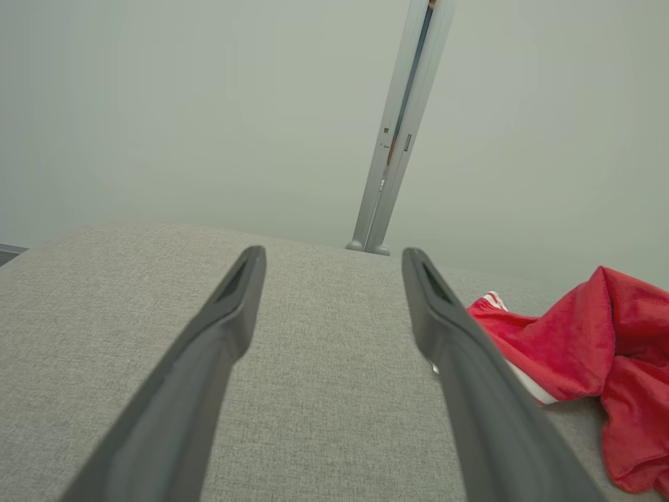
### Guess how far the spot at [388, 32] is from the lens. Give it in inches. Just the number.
24.1

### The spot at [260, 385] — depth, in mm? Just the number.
252

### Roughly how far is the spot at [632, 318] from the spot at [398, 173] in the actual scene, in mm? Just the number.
526

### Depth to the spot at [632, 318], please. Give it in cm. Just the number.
27.0

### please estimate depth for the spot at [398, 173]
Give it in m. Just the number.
0.738

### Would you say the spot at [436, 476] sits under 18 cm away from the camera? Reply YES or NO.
NO

